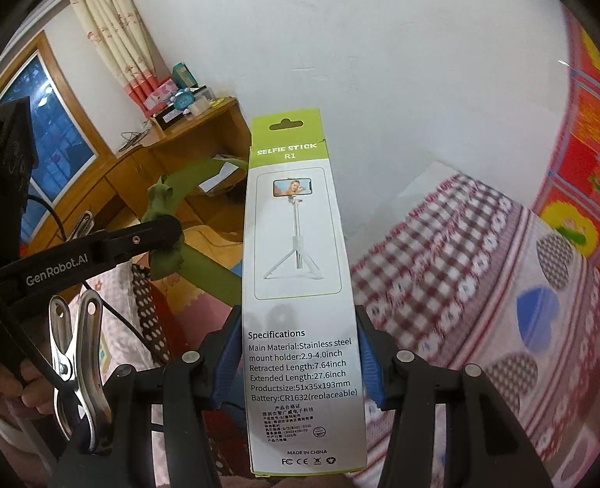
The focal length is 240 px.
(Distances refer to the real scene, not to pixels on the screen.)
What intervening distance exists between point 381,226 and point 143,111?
1.843m

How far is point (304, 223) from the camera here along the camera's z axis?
0.117m

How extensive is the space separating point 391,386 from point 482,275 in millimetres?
226

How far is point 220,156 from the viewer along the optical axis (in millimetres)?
1259

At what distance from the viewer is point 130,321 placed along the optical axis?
68.6 centimetres

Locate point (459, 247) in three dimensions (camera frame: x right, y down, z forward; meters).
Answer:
(0.188, 0.004, 0.238)

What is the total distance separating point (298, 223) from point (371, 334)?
2.44 inches

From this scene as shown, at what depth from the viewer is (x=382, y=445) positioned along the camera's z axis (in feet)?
0.473

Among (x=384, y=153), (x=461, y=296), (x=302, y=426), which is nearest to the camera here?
(x=302, y=426)

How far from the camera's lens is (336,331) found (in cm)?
9.3

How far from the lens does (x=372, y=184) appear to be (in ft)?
1.827

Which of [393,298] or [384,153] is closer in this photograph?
[393,298]

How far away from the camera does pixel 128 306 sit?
74.0cm

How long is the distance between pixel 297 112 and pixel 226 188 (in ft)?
3.397

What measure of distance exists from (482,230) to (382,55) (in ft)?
0.984

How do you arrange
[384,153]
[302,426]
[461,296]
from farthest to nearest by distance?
[384,153] > [461,296] > [302,426]

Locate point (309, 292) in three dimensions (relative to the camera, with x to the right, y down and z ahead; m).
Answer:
(0.004, 0.021, 0.102)

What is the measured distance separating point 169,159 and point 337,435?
140.0cm

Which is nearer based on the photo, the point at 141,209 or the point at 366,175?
the point at 366,175

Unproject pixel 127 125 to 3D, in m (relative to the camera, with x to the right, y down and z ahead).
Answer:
(-1.382, -0.964, 1.379)

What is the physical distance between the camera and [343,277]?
104 millimetres

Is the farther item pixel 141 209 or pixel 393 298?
pixel 141 209

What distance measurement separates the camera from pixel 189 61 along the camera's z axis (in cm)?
90.3
